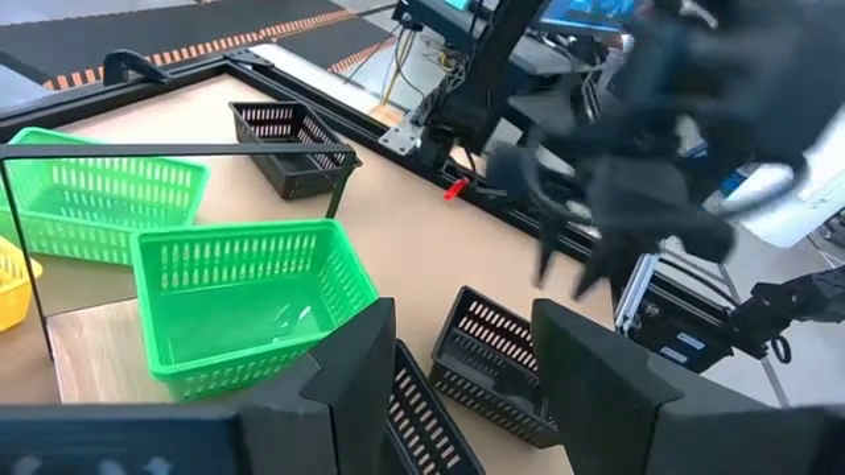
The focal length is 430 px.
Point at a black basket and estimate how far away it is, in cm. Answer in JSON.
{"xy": [473, 363], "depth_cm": 46.0}
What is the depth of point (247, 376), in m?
0.295
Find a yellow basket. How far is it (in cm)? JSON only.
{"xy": [16, 289], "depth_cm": 29.1}
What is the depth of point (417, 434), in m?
0.308
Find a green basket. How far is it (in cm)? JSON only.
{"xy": [251, 288], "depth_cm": 37.6}
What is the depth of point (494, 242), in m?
0.651
